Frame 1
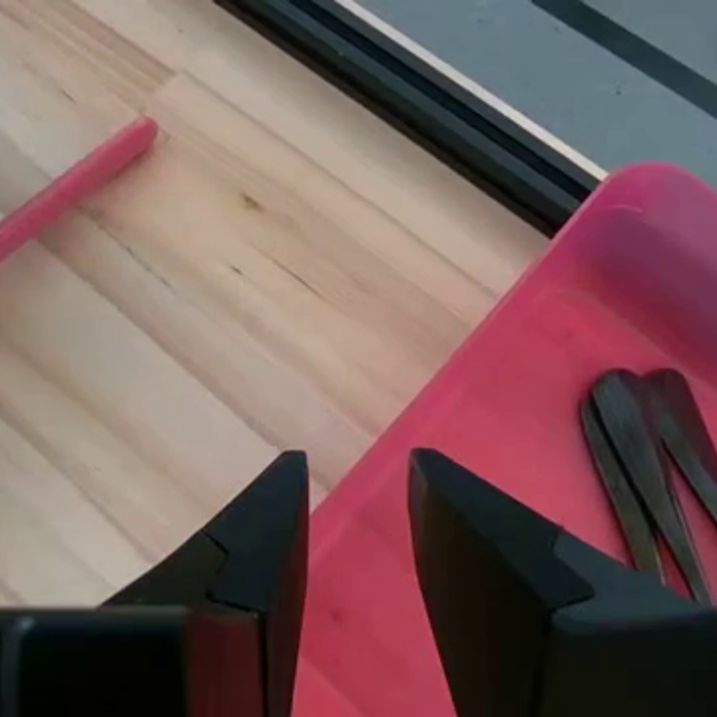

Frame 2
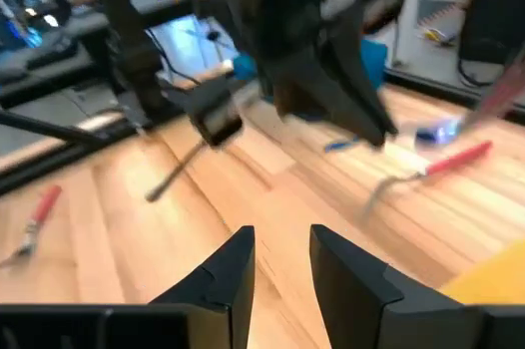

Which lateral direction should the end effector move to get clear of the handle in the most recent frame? left
